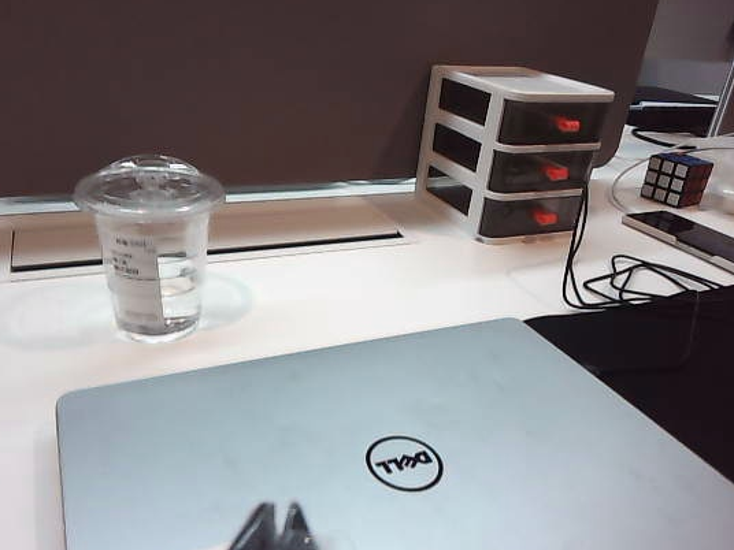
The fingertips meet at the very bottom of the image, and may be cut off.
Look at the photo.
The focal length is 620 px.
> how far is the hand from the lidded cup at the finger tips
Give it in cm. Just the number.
33.1
